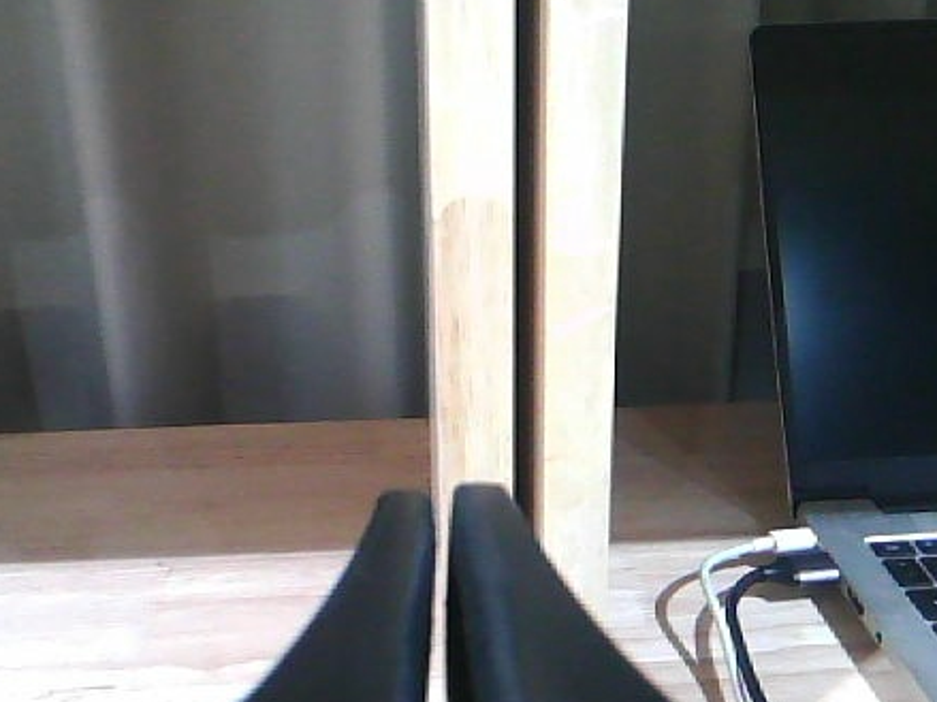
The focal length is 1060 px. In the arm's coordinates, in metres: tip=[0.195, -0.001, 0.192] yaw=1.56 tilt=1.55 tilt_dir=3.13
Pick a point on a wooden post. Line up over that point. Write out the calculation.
Wooden post: pixel (581, 197)
Where the gripper would land: below the image
Gap right in the image ≈ 0.033 m
Gap up in the image ≈ 0.123 m
Image right, in the arm's axes = (cos(yaw), sin(yaw)) = (cos(1.56), sin(1.56)) = (0.011, 1.000)
Image up, in the arm's axes = (-sin(yaw), cos(yaw)) = (-1.000, 0.011)
Move = gap right × image right + gap up × image up = 0.033 × (0.011, 1.000) + 0.123 × (-1.000, 0.011) = (-0.123, 0.034) m
Target = tip + move = (0.195, -0.001) + (-0.123, 0.034) = (0.072, 0.033) m
Length of the move = √((-0.123)² + 0.034²) = 0.128 m
Lined up to begin with (within 0.02 m)? 0.128 ≥ 0.02, so no
